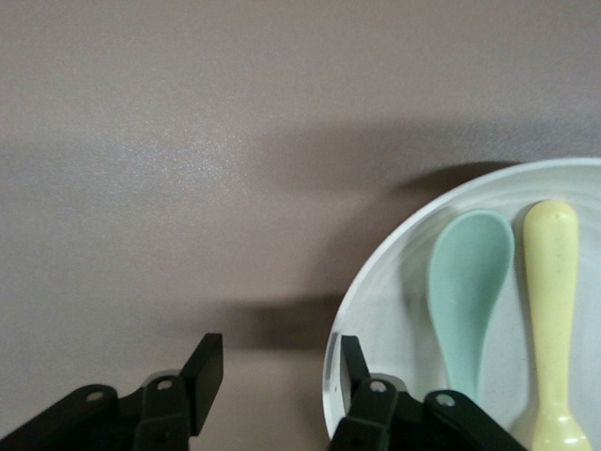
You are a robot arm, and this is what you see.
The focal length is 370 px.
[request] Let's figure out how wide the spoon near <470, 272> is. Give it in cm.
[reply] My estimate is 3.2 centimeters.
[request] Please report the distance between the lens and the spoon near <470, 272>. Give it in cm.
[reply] That's 16.3 centimeters.
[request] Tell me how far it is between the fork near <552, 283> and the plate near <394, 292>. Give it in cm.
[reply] It's about 7.2 centimeters.
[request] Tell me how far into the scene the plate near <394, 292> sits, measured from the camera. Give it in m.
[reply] The depth is 0.175 meters.
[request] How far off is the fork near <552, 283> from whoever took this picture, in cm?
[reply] The camera is 16.7 centimeters from the fork near <552, 283>.
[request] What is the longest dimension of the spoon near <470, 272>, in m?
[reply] That's around 0.076 meters.
